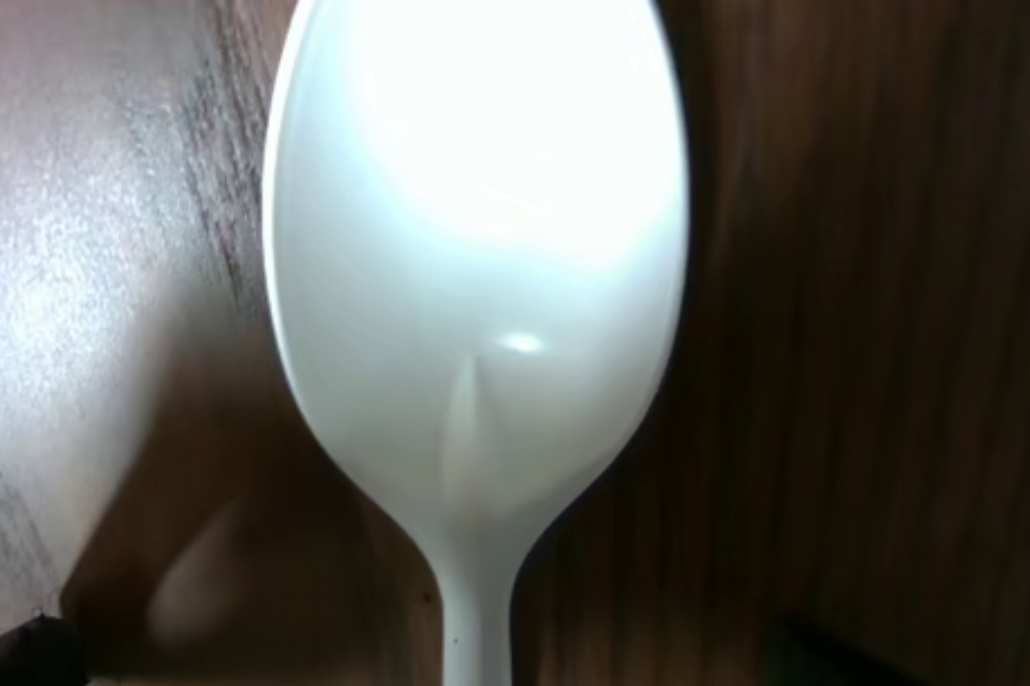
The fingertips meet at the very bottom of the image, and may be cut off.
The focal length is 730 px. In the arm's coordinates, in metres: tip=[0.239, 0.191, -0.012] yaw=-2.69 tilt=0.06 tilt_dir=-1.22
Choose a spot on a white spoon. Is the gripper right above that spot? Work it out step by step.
White spoon: at (476, 164)
Going straight down, the gripper lands at: (407, 653)
Gap right in the image ≈ 0.006 m
Gap up in the image ≈ 0.063 m
Image right, in the arm's axes = (cos(yaw), sin(yaw)) = (cos(-2.69), sin(-2.69)) = (-0.900, -0.436)
Image up, in the arm's axes = (-sin(yaw), cos(yaw)) = (0.436, -0.900)
Move = gap right × image right + gap up × image up = 0.006 × (-0.900, -0.436) + 0.063 × (0.436, -0.900) = (0.022, -0.059) m
Target = tip + move = (0.239, 0.191) + (0.022, -0.059) = (0.261, 0.132) m
Length of the move = √(0.022² + (-0.059)²) = 0.063 m
Lined up (within 0.02 m)? 0.063 ≥ 0.02, so no
